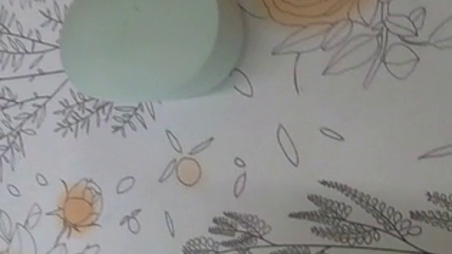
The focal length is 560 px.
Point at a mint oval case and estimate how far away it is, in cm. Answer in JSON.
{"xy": [151, 30], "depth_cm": 16.6}
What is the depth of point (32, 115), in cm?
22.2
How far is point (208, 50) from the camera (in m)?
0.16
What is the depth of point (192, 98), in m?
0.18
